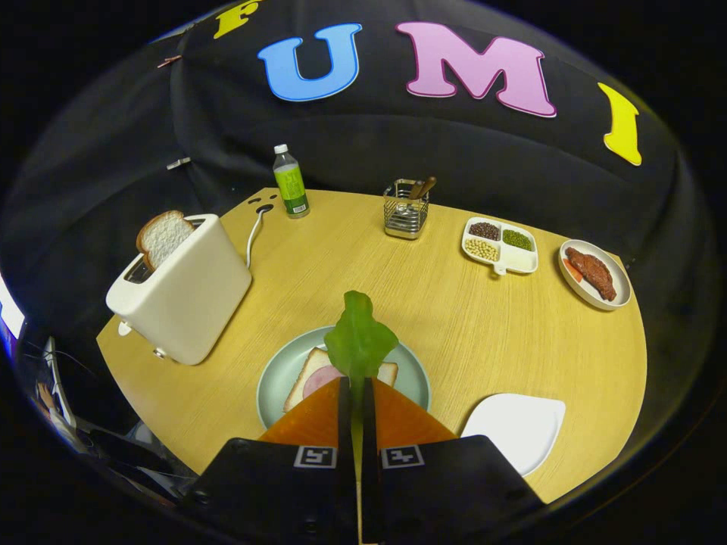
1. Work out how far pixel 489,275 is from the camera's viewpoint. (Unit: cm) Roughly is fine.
40
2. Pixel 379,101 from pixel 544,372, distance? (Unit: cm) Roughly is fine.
71
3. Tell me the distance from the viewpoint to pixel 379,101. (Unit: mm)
473
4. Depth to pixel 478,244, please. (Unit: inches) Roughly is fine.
17
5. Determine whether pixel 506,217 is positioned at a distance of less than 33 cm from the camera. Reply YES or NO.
NO
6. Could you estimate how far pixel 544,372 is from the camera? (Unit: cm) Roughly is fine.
25
